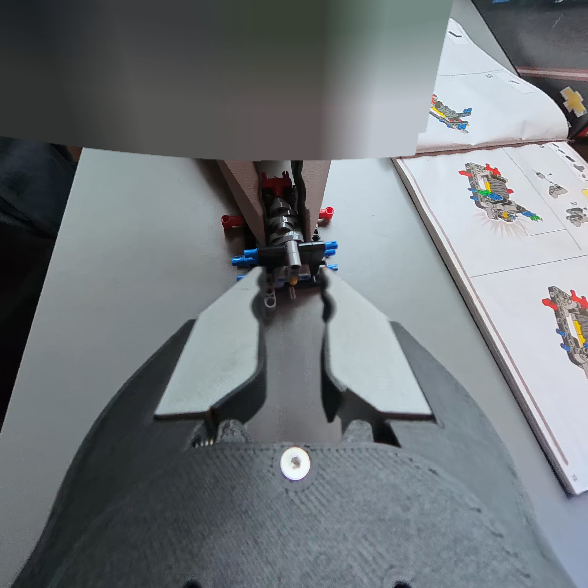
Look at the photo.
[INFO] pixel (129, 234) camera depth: 18.6 cm.
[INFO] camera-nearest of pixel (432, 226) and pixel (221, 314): Pixel (221, 314).
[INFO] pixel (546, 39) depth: 27.9 cm.
